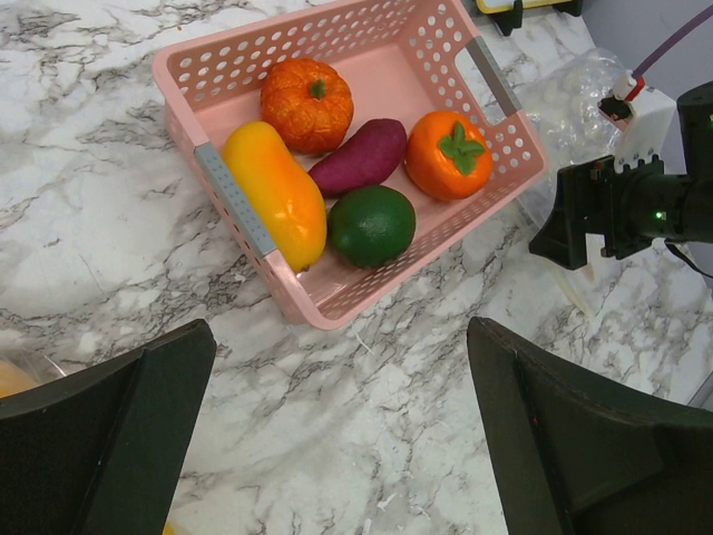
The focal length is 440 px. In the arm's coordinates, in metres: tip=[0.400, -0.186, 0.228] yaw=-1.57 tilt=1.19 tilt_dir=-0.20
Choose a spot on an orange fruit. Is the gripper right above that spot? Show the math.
Orange fruit: at (308, 104)
Spot straight below the gripper: (228, 363)
Offset right in the image ≈ 0.037 m
Offset up in the image ≈ 0.198 m
Image right, in the arm's axes = (cos(yaw), sin(yaw)) = (cos(-1.57), sin(-1.57)) = (0.001, -1.000)
Image up, in the arm's axes = (-sin(yaw), cos(yaw)) = (1.000, 0.001)
Move = offset right × image right + offset up × image up = 0.037 × (0.001, -1.000) + 0.198 × (1.000, 0.001) = (0.198, -0.037) m
New position = tip + move = (0.400, -0.186) + (0.198, -0.037) = (0.598, -0.223) m
Length of the move = √(0.198² + (-0.037)²) = 0.201 m
Lined up (within 0.02 m)? 0.201 ≥ 0.02, so no
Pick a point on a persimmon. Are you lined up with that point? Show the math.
Persimmon: at (448, 155)
Spot straight below the gripper: (228, 363)
Offset right in the image ≈ 0.171 m
Offset up in the image ≈ 0.185 m
Image right, in the arm's axes = (cos(yaw), sin(yaw)) = (cos(-1.57), sin(-1.57)) = (0.001, -1.000)
Image up, in the arm's axes = (-sin(yaw), cos(yaw)) = (1.000, 0.001)
Move = offset right × image right + offset up × image up = 0.171 × (0.001, -1.000) + 0.185 × (1.000, 0.001) = (0.185, -0.171) m
New position = tip + move = (0.400, -0.186) + (0.185, -0.171) = (0.585, -0.357) m
Length of the move = √(0.185² + (-0.171)²) = 0.252 m
Lined up (within 0.02 m)? 0.252 ≥ 0.02, so no
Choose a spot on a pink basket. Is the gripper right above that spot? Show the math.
Pink basket: at (507, 112)
Spot straight below the gripper: (228, 363)
Offset right in the image ≈ 0.230 m
Offset up in the image ≈ 0.237 m
Image right, in the arm's axes = (cos(yaw), sin(yaw)) = (cos(-1.57), sin(-1.57)) = (0.001, -1.000)
Image up, in the arm's axes = (-sin(yaw), cos(yaw)) = (1.000, 0.001)
Move = offset right × image right + offset up × image up = 0.230 × (0.001, -1.000) + 0.237 × (1.000, 0.001) = (0.237, -0.230) m
New position = tip + move = (0.400, -0.186) + (0.237, -0.230) = (0.637, -0.416) m
Length of the move = √(0.237² + (-0.230)²) = 0.330 m
Lined up (within 0.02 m)? 0.330 ≥ 0.02, so no
